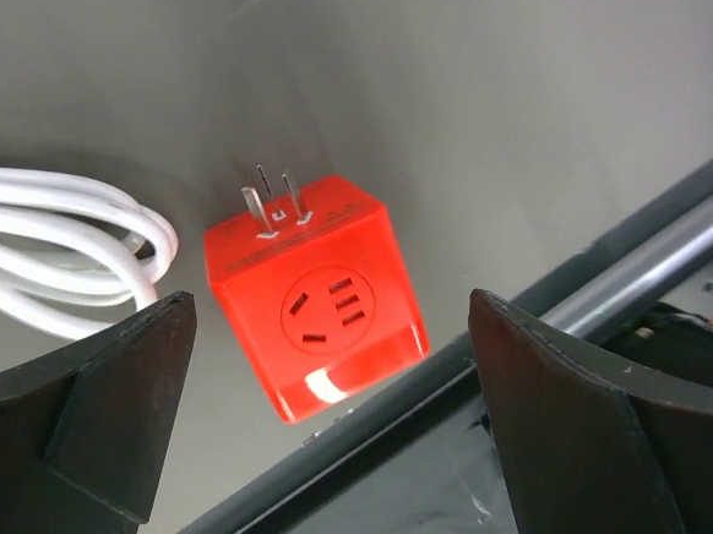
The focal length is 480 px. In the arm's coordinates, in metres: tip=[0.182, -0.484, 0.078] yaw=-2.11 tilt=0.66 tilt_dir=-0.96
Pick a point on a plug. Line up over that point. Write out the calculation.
Plug: at (321, 315)
Going straight down, the gripper lands at: (329, 301)
Gap right in the image ≈ -0.003 m
Gap up in the image ≈ -0.005 m
Image right, in the arm's axes = (cos(yaw), sin(yaw)) = (cos(-2.11), sin(-2.11)) = (-0.513, -0.858)
Image up, in the arm's axes = (-sin(yaw), cos(yaw)) = (0.858, -0.513)
Move = gap right * image right + gap up * image up = -0.003 * (-0.513, -0.858) + (-0.005) * (0.858, -0.513) = (-0.003, 0.005) m
Target = tip + move = (0.182, -0.484) + (-0.003, 0.005) = (0.179, -0.479) m
Length of the move = sqrt((-0.003)^2 + 0.005^2) = 0.006 m
Lined up already (within 0.02 m)? 0.006 < 0.02, so yes
